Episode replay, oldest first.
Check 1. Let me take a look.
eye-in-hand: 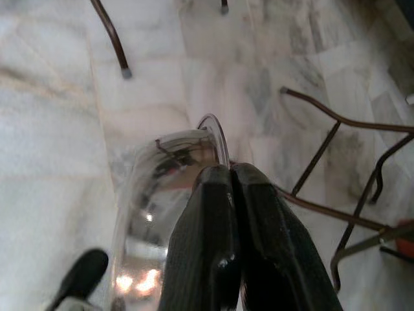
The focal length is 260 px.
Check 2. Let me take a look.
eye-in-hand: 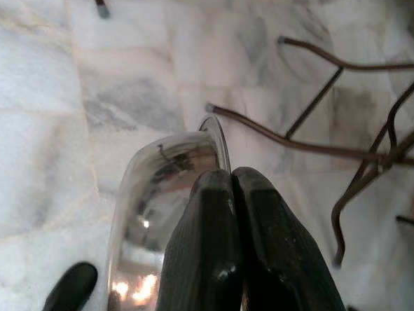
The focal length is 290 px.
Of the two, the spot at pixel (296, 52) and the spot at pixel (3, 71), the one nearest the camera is the spot at pixel (3, 71).
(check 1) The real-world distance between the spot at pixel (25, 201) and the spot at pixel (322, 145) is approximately 81.2 cm.
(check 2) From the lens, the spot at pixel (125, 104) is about 72.2 cm away.
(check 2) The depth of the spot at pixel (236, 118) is 75.7 cm.
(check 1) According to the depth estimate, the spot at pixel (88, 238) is 61.3 cm from the camera.
